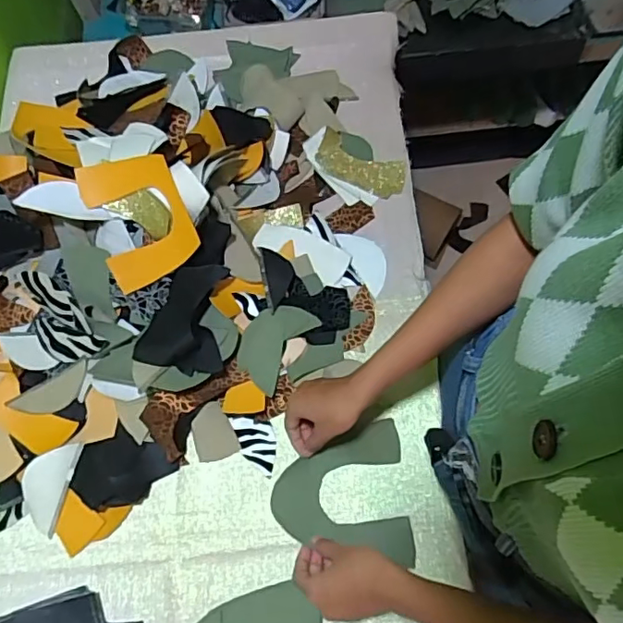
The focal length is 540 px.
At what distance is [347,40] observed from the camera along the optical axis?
0.837m

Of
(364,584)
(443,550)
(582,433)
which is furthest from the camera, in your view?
(443,550)

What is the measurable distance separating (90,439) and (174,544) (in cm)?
15.6

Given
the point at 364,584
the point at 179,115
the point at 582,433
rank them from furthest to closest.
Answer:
the point at 179,115
the point at 364,584
the point at 582,433

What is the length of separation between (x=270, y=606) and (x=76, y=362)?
14.50 inches

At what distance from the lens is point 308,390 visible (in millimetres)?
573

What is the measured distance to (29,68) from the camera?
838 mm

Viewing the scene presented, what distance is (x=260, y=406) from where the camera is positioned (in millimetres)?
650

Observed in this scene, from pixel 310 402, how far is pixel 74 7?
941mm

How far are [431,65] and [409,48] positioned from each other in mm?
48

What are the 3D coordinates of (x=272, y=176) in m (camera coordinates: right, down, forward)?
(-0.056, -0.192, 0.766)

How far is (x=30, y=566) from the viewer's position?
24.15 inches

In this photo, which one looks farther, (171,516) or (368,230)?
(368,230)

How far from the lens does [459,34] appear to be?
96.8 centimetres

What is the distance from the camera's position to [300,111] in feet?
2.612

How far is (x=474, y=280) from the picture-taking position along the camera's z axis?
0.472 metres

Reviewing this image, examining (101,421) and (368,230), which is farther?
(368,230)

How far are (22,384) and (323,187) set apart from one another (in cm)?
46.9

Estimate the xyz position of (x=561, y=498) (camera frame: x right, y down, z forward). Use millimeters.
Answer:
(130, 98, 280)

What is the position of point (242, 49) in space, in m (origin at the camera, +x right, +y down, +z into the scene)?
(-0.105, -0.402, 0.831)

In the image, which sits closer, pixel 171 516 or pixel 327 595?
pixel 327 595

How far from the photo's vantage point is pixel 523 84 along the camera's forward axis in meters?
1.220
